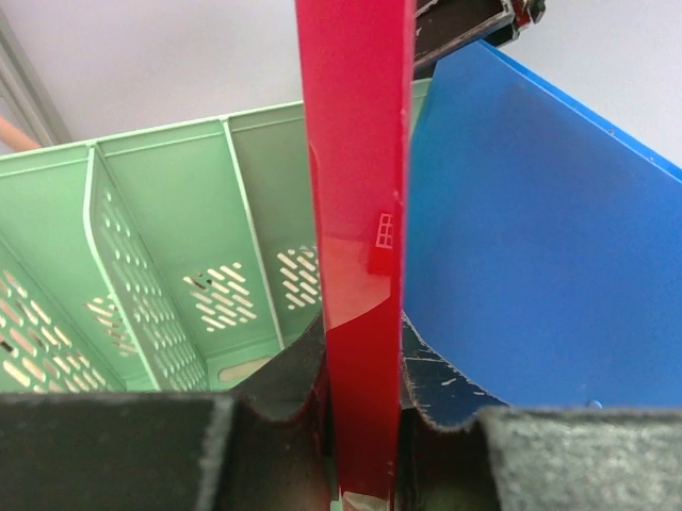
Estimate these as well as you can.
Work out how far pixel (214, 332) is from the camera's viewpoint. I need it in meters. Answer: About 0.455 meters.
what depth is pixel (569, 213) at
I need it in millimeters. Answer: About 235 millimeters.
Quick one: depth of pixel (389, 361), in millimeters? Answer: About 80 millimeters.
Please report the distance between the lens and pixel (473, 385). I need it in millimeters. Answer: About 81 millimeters.
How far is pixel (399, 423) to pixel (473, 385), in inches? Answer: About 0.6 inches.
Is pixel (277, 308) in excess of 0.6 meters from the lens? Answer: No.
